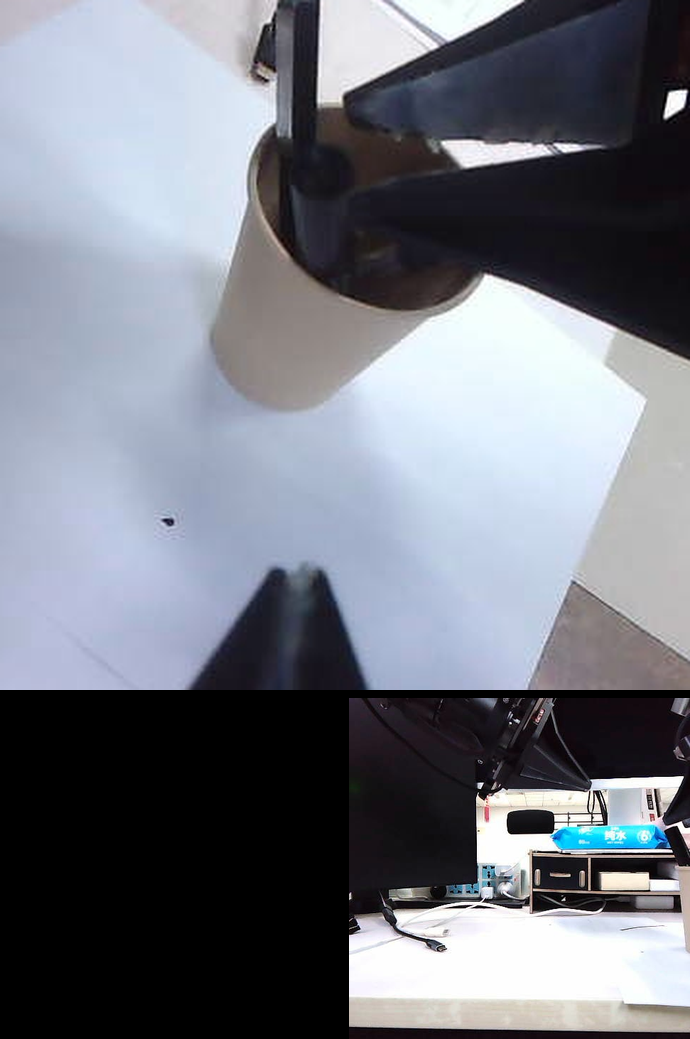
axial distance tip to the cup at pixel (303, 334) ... 14 centimetres.
